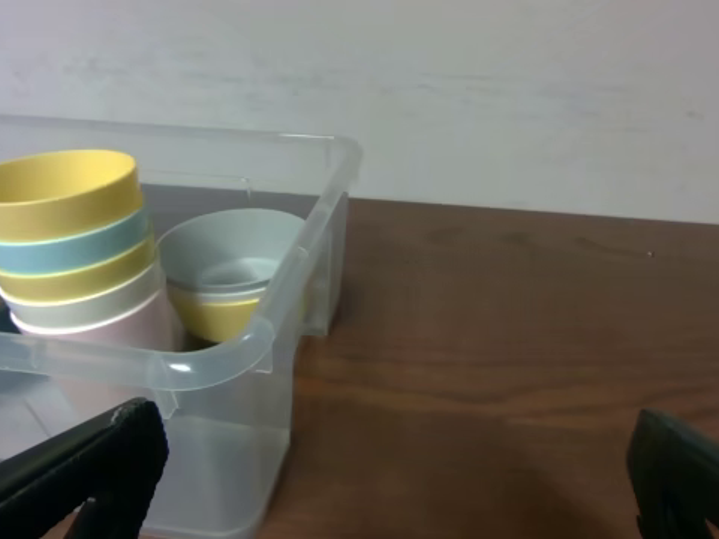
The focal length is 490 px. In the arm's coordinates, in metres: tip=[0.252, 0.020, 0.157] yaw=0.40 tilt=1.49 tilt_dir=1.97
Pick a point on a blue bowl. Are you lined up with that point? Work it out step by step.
Blue bowl: pixel (66, 253)
Going straight down, the gripper lands: below the image
Error right in the image: about -0.148 m
Error up in the image: about 0.127 m
Image right, in the arm's axes = (cos(yaw), sin(yaw)) = (cos(0.40), sin(0.40)) = (0.921, 0.389)
Image up, in the arm's axes = (-sin(yaw), cos(yaw)) = (-0.389, 0.921)
Move = error right * image right + error up * image up = -0.148 * (0.921, 0.389) + 0.127 * (-0.389, 0.921) = (-0.186, 0.059) m
Target = tip + move = (0.252, 0.020) + (-0.186, 0.059) = (0.066, 0.079) m
Distance to move = sqrt((-0.186)^2 + 0.059^2) = 0.195 m
Lined up (within 0.02 m)? 0.195 >= 0.02, so no
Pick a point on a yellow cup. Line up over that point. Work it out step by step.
Yellow cup: pixel (59, 210)
Going straight down, the gripper lands: below the image
Error right in the image: about -0.144 m
Error up in the image: about 0.127 m
Image right, in the arm's axes = (cos(yaw), sin(yaw)) = (cos(0.40), sin(0.40)) = (0.921, 0.389)
Image up, in the arm's axes = (-sin(yaw), cos(yaw)) = (-0.389, 0.921)
Move = error right * image right + error up * image up = -0.144 * (0.921, 0.389) + 0.127 * (-0.389, 0.921) = (-0.182, 0.061) m
Target = tip + move = (0.252, 0.020) + (-0.182, 0.061) = (0.070, 0.081) m
Distance to move = sqrt((-0.182)^2 + 0.061^2) = 0.192 m
Lined up before the move (within 0.02 m)? 0.192 >= 0.02, so no
